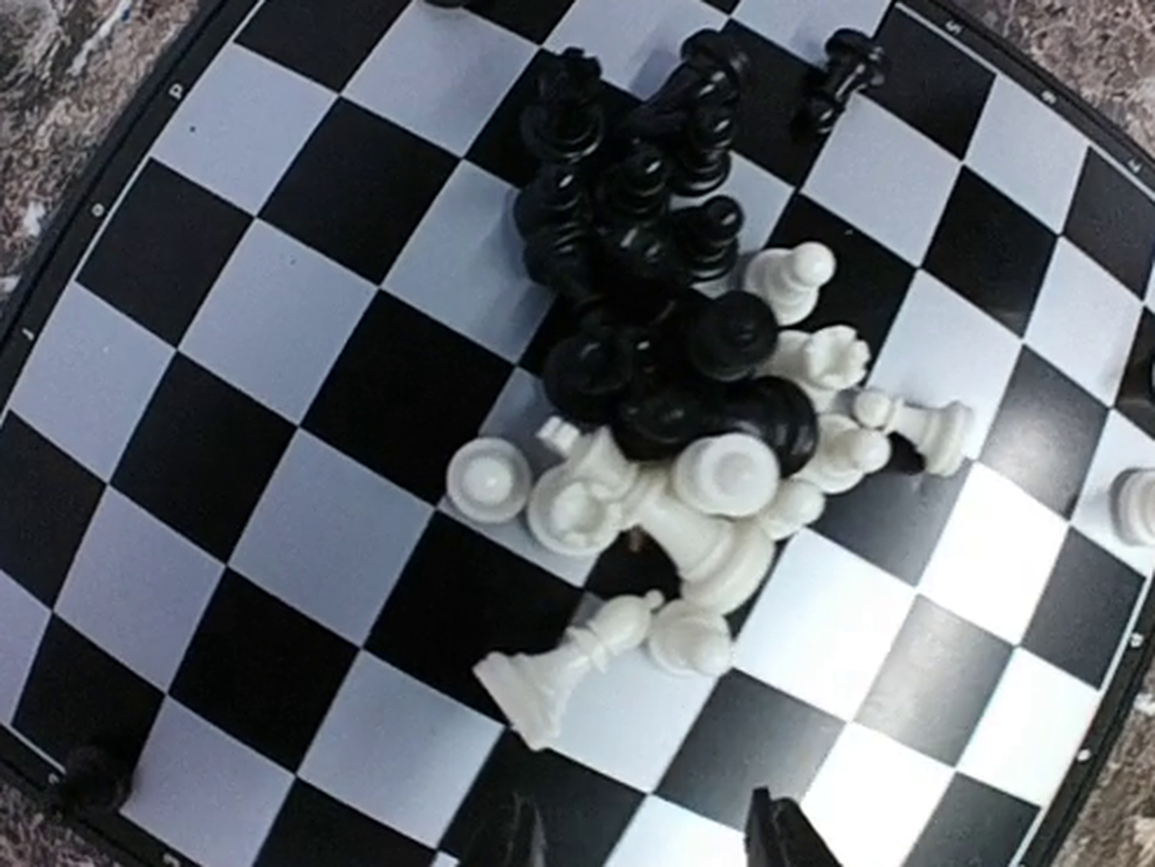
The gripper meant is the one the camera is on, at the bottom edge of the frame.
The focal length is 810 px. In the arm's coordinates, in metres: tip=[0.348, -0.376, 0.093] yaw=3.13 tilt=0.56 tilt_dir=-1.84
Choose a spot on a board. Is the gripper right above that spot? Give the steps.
Board: pixel (195, 558)
Going straight down, the gripper lands at: (597, 722)
Error right in the picture ~ -0.080 m
Error up in the picture ~ 0.032 m
Picture right, in the arm's axes = (cos(yaw), sin(yaw)) = (cos(3.13), sin(3.13)) = (-1.000, 0.012)
Picture up, in the arm's axes = (-sin(yaw), cos(yaw)) = (-0.012, -1.000)
Move = error right * picture right + error up * picture up = -0.080 * (-1.000, 0.012) + 0.032 * (-0.012, -1.000) = (0.080, -0.033) m
New position = tip + move = (0.348, -0.376) + (0.080, -0.033) = (0.428, -0.409) m
Distance to move = sqrt(0.080**2 + (-0.033)**2) = 0.087 m
Lined up (within 0.02 m)? 0.087 >= 0.02, so no
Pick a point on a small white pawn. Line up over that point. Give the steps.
Small white pawn: pixel (1153, 511)
Going straight down, the gripper lands at: (597, 722)
Error right in the picture ~ 0.133 m
Error up in the picture ~ 0.037 m
Picture right, in the arm's axes = (cos(yaw), sin(yaw)) = (cos(3.13), sin(3.13)) = (-1.000, 0.012)
Picture up, in the arm's axes = (-sin(yaw), cos(yaw)) = (-0.012, -1.000)
Move = error right * picture right + error up * picture up = 0.133 * (-1.000, 0.012) + 0.037 * (-0.012, -1.000) = (-0.133, -0.035) m
New position = tip + move = (0.348, -0.376) + (-0.133, -0.035) = (0.215, -0.411) m
Distance to move = sqrt((-0.133)**2 + (-0.035)**2) = 0.138 m
Already lined up (within 0.02 m)? 0.138 >= 0.02, so no
